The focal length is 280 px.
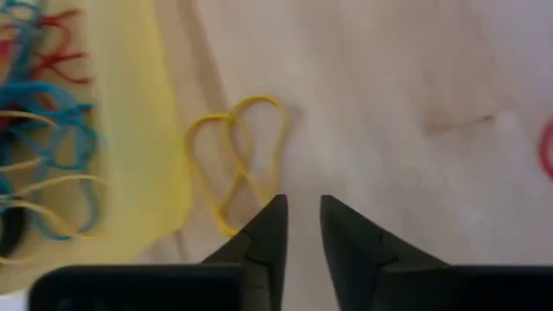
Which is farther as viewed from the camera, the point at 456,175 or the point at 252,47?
the point at 252,47

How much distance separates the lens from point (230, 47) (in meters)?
0.157

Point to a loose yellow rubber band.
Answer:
(242,160)

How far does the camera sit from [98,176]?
152 mm

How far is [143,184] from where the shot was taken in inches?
5.89

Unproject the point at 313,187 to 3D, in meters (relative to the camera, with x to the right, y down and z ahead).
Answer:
(0.017, 0.014, 0.139)

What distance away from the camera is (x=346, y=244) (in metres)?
0.074

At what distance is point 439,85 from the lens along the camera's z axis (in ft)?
0.453

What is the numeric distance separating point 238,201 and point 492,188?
121 millimetres

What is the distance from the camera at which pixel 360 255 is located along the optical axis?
0.065 metres

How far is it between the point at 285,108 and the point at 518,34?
120mm

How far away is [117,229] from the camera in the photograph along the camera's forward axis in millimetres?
147

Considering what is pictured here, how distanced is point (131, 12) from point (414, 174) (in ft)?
0.606

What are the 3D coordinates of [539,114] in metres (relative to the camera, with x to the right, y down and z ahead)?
(0.122, -0.020, 0.130)

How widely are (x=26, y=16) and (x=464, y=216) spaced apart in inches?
10.64

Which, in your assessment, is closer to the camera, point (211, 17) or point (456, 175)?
point (456, 175)

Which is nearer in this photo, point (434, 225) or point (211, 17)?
point (434, 225)

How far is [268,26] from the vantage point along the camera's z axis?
0.510ft
